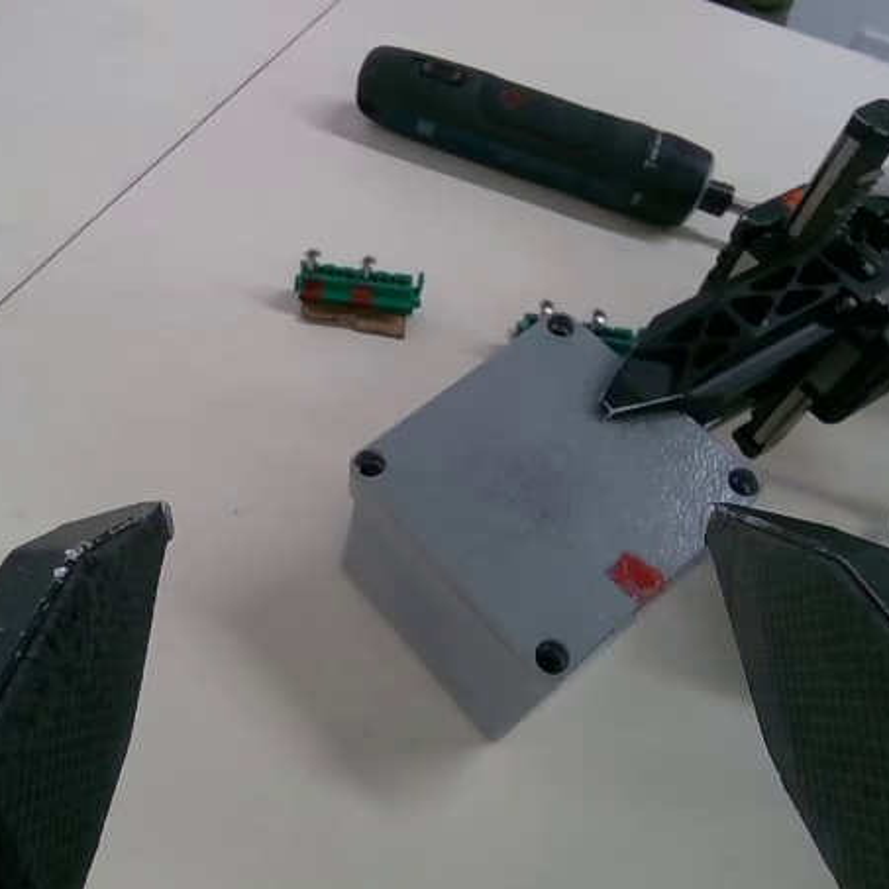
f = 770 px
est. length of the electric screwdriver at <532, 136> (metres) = 0.172
